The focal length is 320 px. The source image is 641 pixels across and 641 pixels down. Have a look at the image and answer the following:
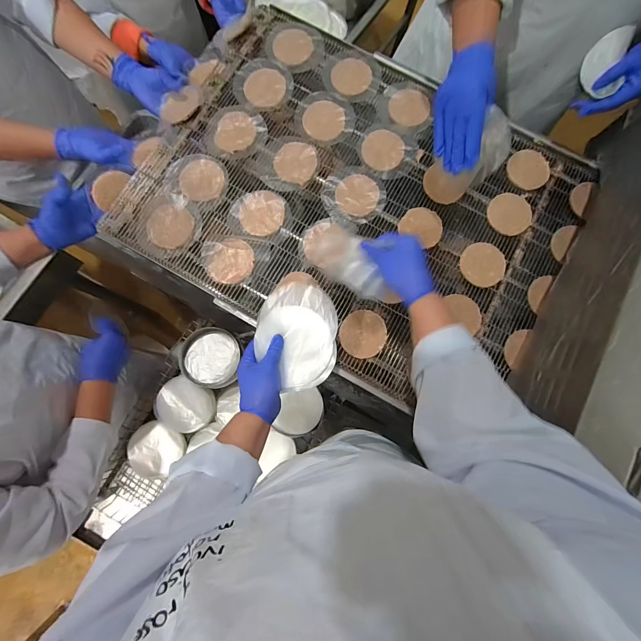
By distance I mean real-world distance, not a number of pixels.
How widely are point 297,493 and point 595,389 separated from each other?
36.5cm

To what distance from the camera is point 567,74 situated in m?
0.641

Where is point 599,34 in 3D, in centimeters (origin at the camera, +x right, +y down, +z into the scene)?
(49.6, -50.9, 57.0)

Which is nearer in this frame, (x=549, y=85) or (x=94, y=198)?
(x=94, y=198)

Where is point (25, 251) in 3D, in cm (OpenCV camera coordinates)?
(-56.0, -13.1, 60.8)

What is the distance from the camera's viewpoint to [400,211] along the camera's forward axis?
63.1 centimetres

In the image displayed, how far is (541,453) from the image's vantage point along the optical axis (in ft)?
1.017

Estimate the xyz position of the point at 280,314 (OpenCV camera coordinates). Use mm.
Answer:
(-63, -10, 507)

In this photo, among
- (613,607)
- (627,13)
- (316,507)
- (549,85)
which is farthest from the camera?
(549,85)

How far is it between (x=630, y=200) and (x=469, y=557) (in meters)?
0.579

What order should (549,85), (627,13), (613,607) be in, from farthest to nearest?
(549,85), (627,13), (613,607)

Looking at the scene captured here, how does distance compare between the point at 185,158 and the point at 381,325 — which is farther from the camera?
the point at 185,158

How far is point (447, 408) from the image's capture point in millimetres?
387

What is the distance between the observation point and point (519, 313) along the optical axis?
0.600 metres

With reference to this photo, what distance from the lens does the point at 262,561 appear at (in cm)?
18.4

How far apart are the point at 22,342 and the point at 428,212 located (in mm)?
771

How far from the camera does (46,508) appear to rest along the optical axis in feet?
1.592

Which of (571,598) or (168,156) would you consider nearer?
(571,598)

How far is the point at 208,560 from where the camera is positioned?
18.8 cm

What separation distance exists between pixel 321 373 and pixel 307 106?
54.7 centimetres

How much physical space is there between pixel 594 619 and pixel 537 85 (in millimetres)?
909

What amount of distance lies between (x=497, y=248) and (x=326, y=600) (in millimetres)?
636

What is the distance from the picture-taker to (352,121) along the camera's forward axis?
0.656 metres
